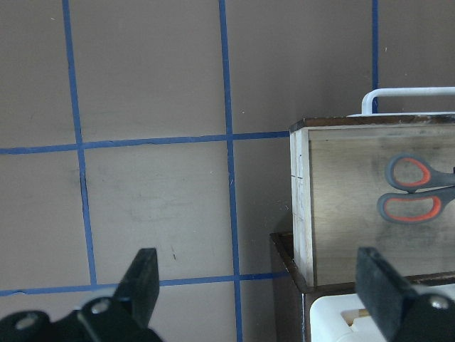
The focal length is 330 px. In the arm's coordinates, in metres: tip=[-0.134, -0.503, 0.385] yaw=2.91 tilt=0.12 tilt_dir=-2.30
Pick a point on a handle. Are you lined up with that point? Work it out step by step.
Handle: pixel (441, 196)
Going straight down, the gripper lands at: (232, 170)
Offset right in the image ~ 0.269 m
Offset up in the image ~ -0.027 m
Image right, in the arm's axes = (cos(yaw), sin(yaw)) = (cos(2.91), sin(2.91)) = (-0.973, 0.230)
Image up, in the arm's axes = (-sin(yaw), cos(yaw)) = (-0.230, -0.973)
Move = offset right * image right + offset up * image up = 0.269 * (-0.973, 0.230) + (-0.027) * (-0.230, -0.973) = (-0.256, 0.088) m
Goal = tip + move = (-0.134, -0.503) + (-0.256, 0.088) = (-0.390, -0.415) m
Length of the move = sqrt((-0.256)**2 + 0.088**2) = 0.271 m
Lined up (within 0.02 m)? 0.271 >= 0.02, so no
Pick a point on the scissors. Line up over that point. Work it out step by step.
Scissors: pixel (431, 178)
Going straight down, the gripper lands at: (232, 170)
Offset right in the image ~ 0.256 m
Offset up in the image ~ -0.003 m
Image right, in the arm's axes = (cos(yaw), sin(yaw)) = (cos(2.91), sin(2.91)) = (-0.973, 0.230)
Image up, in the arm's axes = (-sin(yaw), cos(yaw)) = (-0.230, -0.973)
Move = offset right * image right + offset up * image up = 0.256 * (-0.973, 0.230) + (-0.003) * (-0.230, -0.973) = (-0.248, 0.062) m
Goal = tip + move = (-0.134, -0.503) + (-0.248, 0.062) = (-0.382, -0.441) m
Length of the move = sqrt((-0.248)**2 + 0.062**2) = 0.256 m
Lined up already (within 0.02 m)? 0.256 >= 0.02, so no
